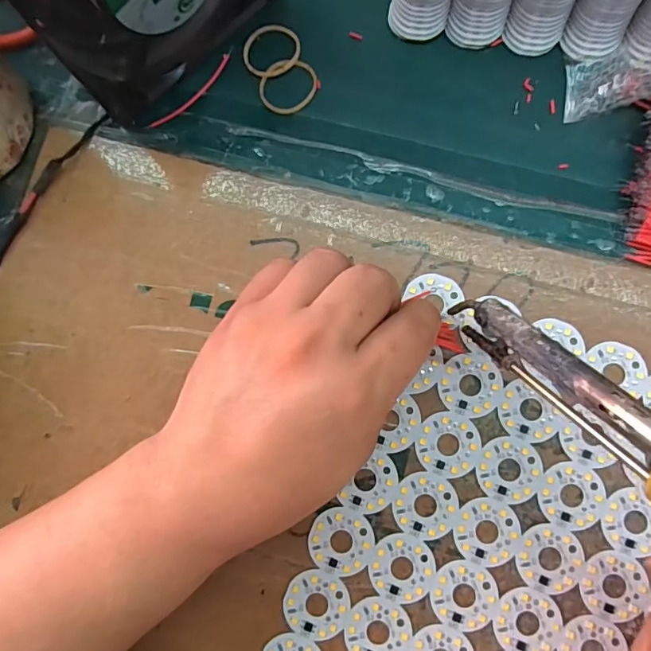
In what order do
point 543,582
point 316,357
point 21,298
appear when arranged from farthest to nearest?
1. point 21,298
2. point 543,582
3. point 316,357

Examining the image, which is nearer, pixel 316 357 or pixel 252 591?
pixel 316 357

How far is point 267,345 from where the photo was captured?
0.558 feet

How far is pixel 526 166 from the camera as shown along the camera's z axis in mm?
250

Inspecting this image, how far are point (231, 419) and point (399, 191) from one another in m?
0.15

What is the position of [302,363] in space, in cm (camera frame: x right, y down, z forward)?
(-0.8, 1.3, 16.3)

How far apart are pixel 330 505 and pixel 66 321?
0.16m

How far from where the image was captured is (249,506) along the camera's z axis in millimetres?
170

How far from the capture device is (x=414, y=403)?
236 millimetres

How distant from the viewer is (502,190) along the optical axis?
250 millimetres

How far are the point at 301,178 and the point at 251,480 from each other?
0.16 m

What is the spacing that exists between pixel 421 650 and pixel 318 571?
5.8 centimetres

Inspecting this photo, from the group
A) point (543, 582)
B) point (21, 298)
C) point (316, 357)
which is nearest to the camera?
point (316, 357)

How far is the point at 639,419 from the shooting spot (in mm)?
157

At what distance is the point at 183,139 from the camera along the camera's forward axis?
0.859 feet

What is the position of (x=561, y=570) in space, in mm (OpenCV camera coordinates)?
(110, 114, 223)

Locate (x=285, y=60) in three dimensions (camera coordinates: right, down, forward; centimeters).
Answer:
(-2.2, -14.5, 26.3)

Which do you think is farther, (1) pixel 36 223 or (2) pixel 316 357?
(1) pixel 36 223

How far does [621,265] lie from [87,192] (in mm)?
278

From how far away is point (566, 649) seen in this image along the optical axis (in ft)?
0.72

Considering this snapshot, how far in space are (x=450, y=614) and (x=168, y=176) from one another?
25.8cm

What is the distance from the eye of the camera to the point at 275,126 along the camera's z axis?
0.26 metres

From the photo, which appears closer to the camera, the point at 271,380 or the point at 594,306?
the point at 271,380
